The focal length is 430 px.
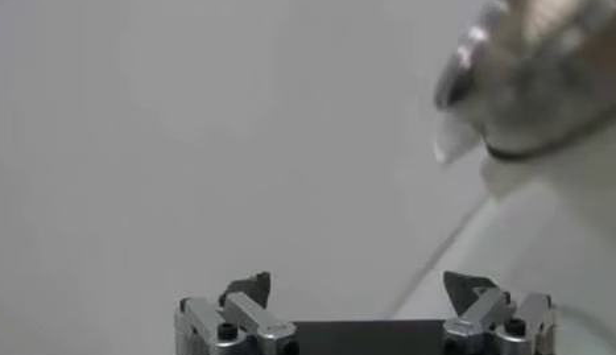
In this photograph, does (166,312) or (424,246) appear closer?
(424,246)

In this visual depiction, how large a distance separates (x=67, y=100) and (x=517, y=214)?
722 mm

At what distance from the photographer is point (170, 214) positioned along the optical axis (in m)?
0.755

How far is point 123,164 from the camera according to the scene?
745mm

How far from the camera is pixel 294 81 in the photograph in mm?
693

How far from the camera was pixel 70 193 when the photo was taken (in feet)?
2.504

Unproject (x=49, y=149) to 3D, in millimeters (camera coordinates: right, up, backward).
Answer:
(-432, 46, -751)

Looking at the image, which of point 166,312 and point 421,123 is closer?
point 421,123

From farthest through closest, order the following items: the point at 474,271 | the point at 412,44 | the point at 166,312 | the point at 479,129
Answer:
the point at 166,312, the point at 412,44, the point at 474,271, the point at 479,129

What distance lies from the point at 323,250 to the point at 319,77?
0.944ft

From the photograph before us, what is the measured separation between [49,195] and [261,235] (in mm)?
372

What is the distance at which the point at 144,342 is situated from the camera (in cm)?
80.8

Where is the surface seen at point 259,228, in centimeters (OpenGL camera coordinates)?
(-8.1, -8.7, -74.5)

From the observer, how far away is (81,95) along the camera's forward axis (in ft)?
2.389

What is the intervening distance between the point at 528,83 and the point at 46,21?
731 mm

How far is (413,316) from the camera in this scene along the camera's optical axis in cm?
66.7

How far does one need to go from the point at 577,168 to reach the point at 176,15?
612 millimetres

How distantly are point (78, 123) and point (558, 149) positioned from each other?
2.342 feet

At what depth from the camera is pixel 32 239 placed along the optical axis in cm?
78.7

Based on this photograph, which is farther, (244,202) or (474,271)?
(244,202)

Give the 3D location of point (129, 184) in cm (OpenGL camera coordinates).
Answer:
(-29.9, -1.1, -75.1)

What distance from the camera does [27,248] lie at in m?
0.792

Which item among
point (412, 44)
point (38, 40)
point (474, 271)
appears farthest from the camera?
point (38, 40)
